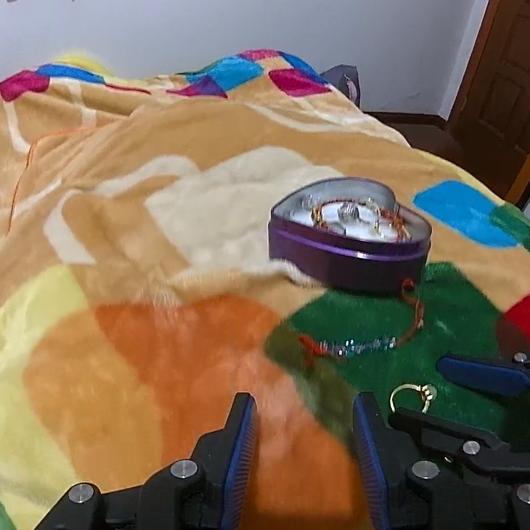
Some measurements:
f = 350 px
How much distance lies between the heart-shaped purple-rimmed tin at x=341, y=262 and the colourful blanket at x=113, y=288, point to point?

Somewhere around 13 centimetres.

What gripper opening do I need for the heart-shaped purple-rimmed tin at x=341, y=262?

Around 10 centimetres across.

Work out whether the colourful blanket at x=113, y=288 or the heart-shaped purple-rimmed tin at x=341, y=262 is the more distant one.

The heart-shaped purple-rimmed tin, it's more distant.

